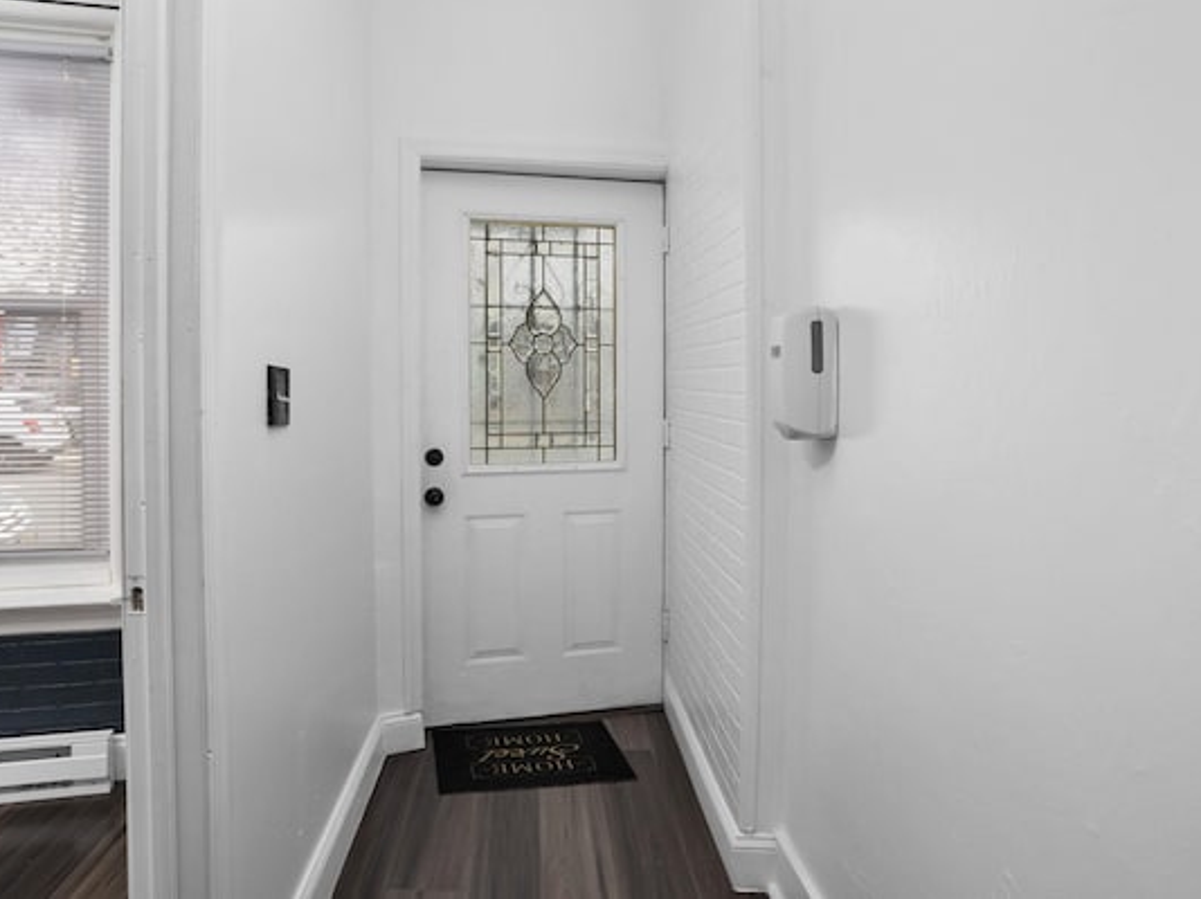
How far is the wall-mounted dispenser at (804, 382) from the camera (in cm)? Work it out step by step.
Edges: (805, 307), (804, 440)
Physical size ≈ 26.6 cm
Size in the image = √((805 − 804)² + (440 − 307)²) = 133 px
Focal length ≈ 670 px
Depth = focal length × physical size / size in the image = 670 × 26.6 / 133 = 134.0 cm
